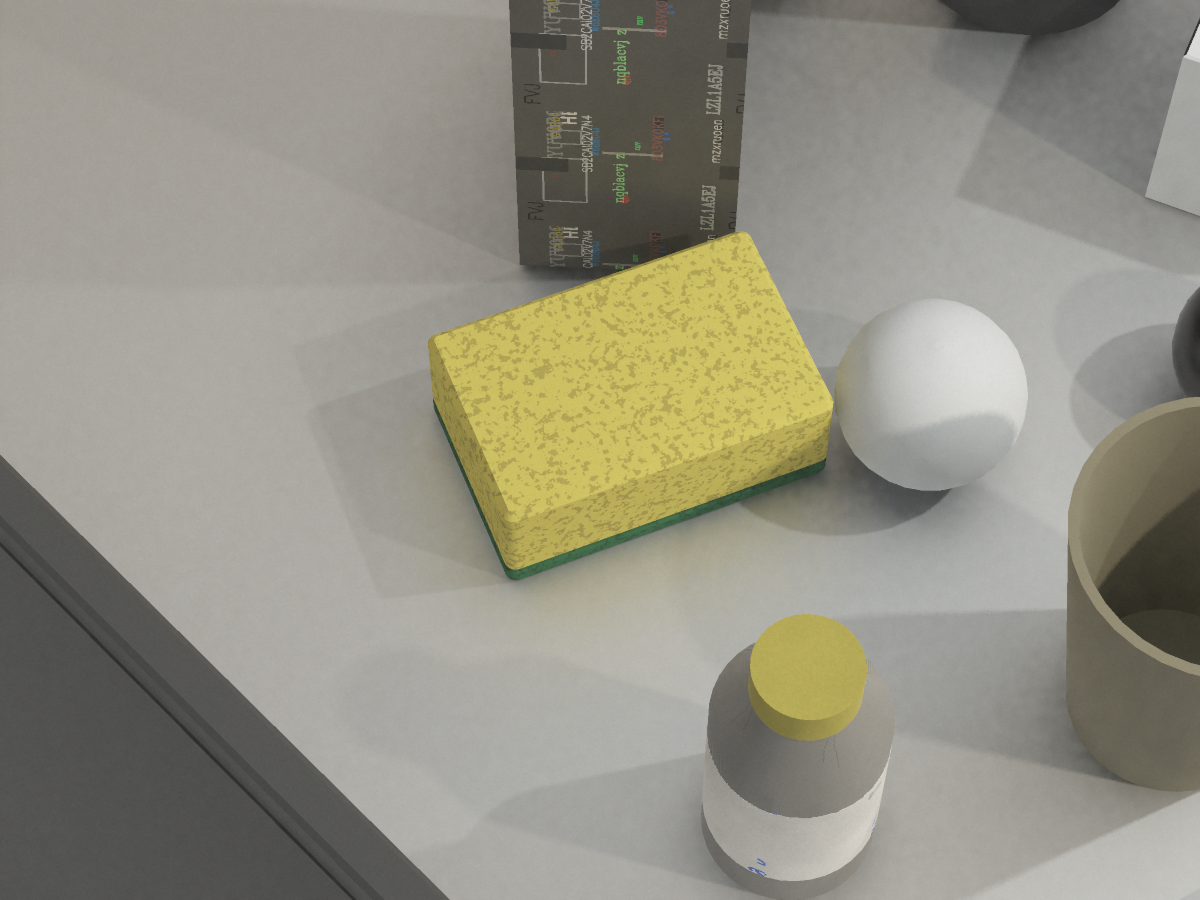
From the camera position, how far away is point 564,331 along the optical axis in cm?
93.2

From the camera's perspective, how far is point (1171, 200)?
3.273 ft

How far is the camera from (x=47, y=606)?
0.497 meters

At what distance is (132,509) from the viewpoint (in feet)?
3.112

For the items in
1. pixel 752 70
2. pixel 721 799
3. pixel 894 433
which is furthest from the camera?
pixel 752 70

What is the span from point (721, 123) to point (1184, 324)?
15.1 centimetres

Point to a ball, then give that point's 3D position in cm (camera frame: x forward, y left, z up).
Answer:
[931, 394], at (90.7, -9.5, 1.6)

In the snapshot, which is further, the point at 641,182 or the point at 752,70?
the point at 752,70

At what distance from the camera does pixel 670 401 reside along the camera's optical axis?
3.020 feet

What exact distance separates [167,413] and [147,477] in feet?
0.074

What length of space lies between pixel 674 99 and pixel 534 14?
0.178ft

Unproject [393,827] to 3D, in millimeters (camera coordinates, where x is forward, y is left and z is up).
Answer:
(899, 59, -107)

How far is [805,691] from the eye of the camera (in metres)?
0.808

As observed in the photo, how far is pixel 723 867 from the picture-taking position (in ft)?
2.920

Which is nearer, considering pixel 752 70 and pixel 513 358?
pixel 513 358

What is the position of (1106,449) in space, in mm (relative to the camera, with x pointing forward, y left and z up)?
(842, -135, 0)

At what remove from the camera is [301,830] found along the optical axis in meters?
0.464

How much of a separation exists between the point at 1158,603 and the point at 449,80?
286 millimetres
